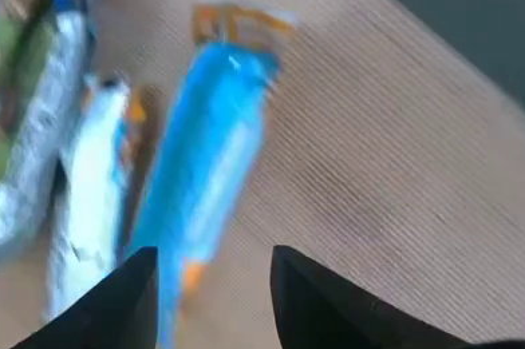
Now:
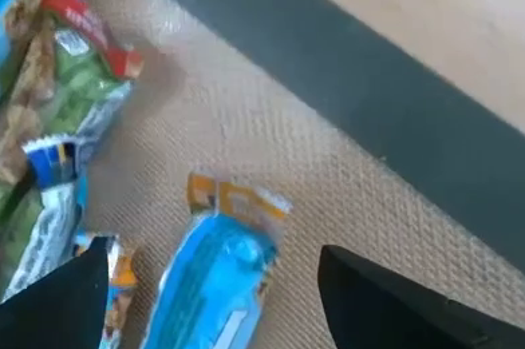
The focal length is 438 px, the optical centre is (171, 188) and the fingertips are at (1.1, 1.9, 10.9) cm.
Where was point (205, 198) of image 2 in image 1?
[210, 28]
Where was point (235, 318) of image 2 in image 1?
[240, 131]
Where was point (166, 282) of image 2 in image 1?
[174, 110]
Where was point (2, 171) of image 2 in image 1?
[12, 5]
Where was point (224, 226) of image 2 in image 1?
[228, 51]
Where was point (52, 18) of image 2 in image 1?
out of view
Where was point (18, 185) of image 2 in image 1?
[28, 21]
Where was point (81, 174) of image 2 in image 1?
[90, 10]
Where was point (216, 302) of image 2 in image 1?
[222, 119]
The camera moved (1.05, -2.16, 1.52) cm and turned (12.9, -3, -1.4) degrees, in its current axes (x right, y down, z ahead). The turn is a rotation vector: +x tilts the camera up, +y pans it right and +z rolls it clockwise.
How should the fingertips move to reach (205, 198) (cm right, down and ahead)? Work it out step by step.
In image 1: (210, 28)
Lens distortion: small
With the camera's turn undone = (210, 28) rotated by (-12.9, 3, 1.4) degrees = (233, 134)
Shift in y = 134 - 198 = -64 px
Pixels from centre = 134 - 188 = -54 px
Depth = (focal length * move down - pixels from centre * move ahead) / shift = (438 * (-2.16) - (-54) * 1.52) / (-64) = (-946.08 - (-82.08)) / (-64) = -864 / (-64) = 13.5 cm
Right of the camera = (x - centre x) * depth / focal length = (205 - 171) * 13.5 / 438 = 1.0 cm
Down from the camera = (y - centre y) * depth / focal length = (198 - 188) * 13.5 / 438 = 0.3 cm
Offset = (right, down, depth) - fingertips = (1.0, 0.3, 13.5) - (1.1, 1.9, 10.9) = (-0.1, -1.6, 2.6) cm
Between the fingers? no
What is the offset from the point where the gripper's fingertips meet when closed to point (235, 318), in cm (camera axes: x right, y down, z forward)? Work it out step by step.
In image 1: (240, 131)
Lens distortion: small
With the camera's turn undone = (240, 131) rotated by (-12.9, 3, 1.4) degrees = (264, 232)
Shift in y = 232 - 318 = -86 px
Pixels from centre = 232 - 188 = 44 px
Depth = (focal length * move down - pixels from centre * move ahead) / shift = (438 * (-2.16) - 44 * 1.52) / (-86) = (-946.08 - 66.88) / (-86) = -1012.96 / (-86) = 11.8 cm
Right of the camera = (x - centre x) * depth / focal length = (235 - 171) * 11.8 / 438 = 1.7 cm
Down from the camera = (y - centre y) * depth / focal length = (318 - 188) * 11.8 / 438 = 3.5 cm
Offset = (right, down, depth) - fingertips = (1.7, 3.5, 11.8) - (1.1, 1.9, 10.9) = (0.6, 1.6, 0.9) cm
Between the fingers? no
